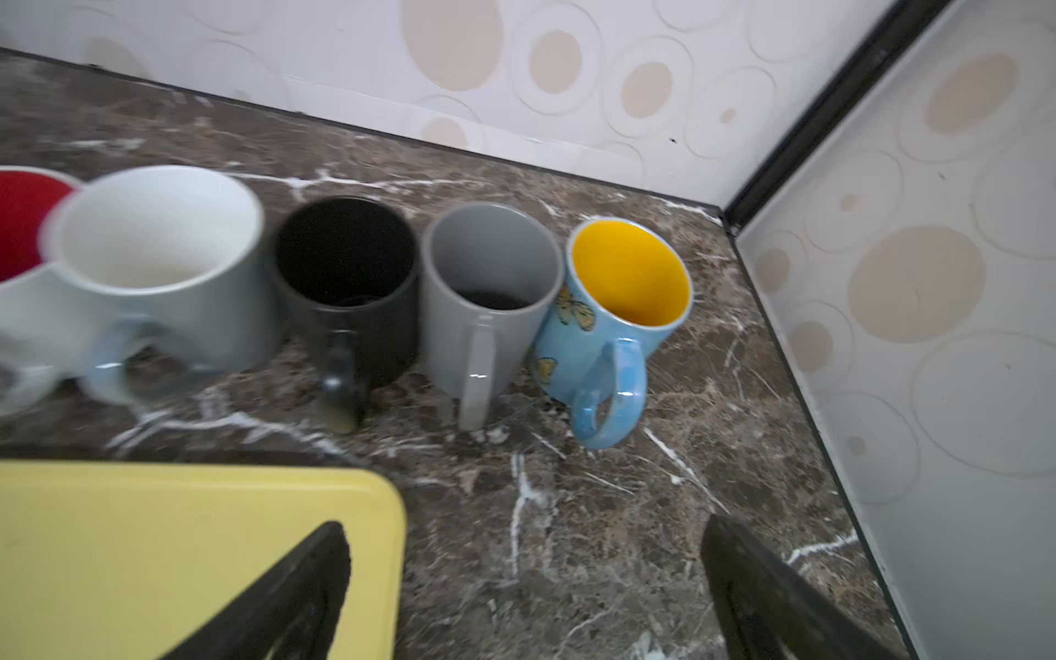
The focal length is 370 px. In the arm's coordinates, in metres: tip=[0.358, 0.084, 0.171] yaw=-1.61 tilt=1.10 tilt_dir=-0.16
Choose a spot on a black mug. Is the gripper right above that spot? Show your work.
Black mug: pixel (342, 264)
Spot straight below the gripper: (462, 577)
Error right in the image ≈ -0.103 m
Error up in the image ≈ 0.164 m
Image right, in the arm's axes = (cos(yaw), sin(yaw)) = (cos(-1.61), sin(-1.61)) = (-0.039, -0.999)
Image up, in the arm's axes = (-sin(yaw), cos(yaw)) = (0.999, -0.039)
Move = error right × image right + error up × image up = -0.103 × (-0.039, -0.999) + 0.164 × (0.999, -0.039) = (0.168, 0.097) m
Goal = tip + move = (0.358, 0.084) + (0.168, 0.097) = (0.526, 0.181) m
Distance to move = √(0.168² + 0.097²) = 0.194 m
Lined up (within 0.02 m)? 0.194 ≥ 0.02, so no
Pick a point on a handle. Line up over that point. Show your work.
Handle: pixel (621, 358)
Spot straight below the gripper: (462, 577)
Error right in the image ≈ 0.069 m
Error up in the image ≈ 0.092 m
Image right, in the arm's axes = (cos(yaw), sin(yaw)) = (cos(-1.61), sin(-1.61)) = (-0.039, -0.999)
Image up, in the arm's axes = (-sin(yaw), cos(yaw)) = (0.999, -0.039)
Move = error right × image right + error up × image up = 0.069 × (-0.039, -0.999) + 0.092 × (0.999, -0.039) = (0.089, -0.073) m
Goal = tip + move = (0.358, 0.084) + (0.089, -0.073) = (0.447, 0.011) m
Distance to move = √(0.089² + (-0.073)²) = 0.115 m
Lined up already (within 0.02 m)? 0.115 ≥ 0.02, so no
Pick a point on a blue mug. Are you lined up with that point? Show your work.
Blue mug: pixel (625, 298)
Spot straight below the gripper: (462, 577)
Error right in the image ≈ 0.099 m
Error up in the image ≈ 0.163 m
Image right, in the arm's axes = (cos(yaw), sin(yaw)) = (cos(-1.61), sin(-1.61)) = (-0.039, -0.999)
Image up, in the arm's axes = (-sin(yaw), cos(yaw)) = (0.999, -0.039)
Move = error right × image right + error up × image up = 0.099 × (-0.039, -0.999) + 0.163 × (0.999, -0.039) = (0.159, -0.105) m
Goal = tip + move = (0.358, 0.084) + (0.159, -0.105) = (0.517, -0.021) m
Distance to move = √(0.159² + (-0.105)²) = 0.191 m
Lined up (within 0.02 m)? 0.191 ≥ 0.02, so no
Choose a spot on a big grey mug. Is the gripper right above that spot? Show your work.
Big grey mug: pixel (493, 267)
Spot straight below the gripper: (462, 577)
Error right in the image ≈ -0.002 m
Error up in the image ≈ 0.165 m
Image right, in the arm's axes = (cos(yaw), sin(yaw)) = (cos(-1.61), sin(-1.61)) = (-0.039, -0.999)
Image up, in the arm's axes = (-sin(yaw), cos(yaw)) = (0.999, -0.039)
Move = error right × image right + error up × image up = -0.002 × (-0.039, -0.999) + 0.165 × (0.999, -0.039) = (0.165, -0.004) m
Goal = tip + move = (0.358, 0.084) + (0.165, -0.004) = (0.523, 0.080) m
Distance to move = √(0.165² + (-0.004)²) = 0.165 m
Lined up (within 0.02 m)? 0.165 ≥ 0.02, so no
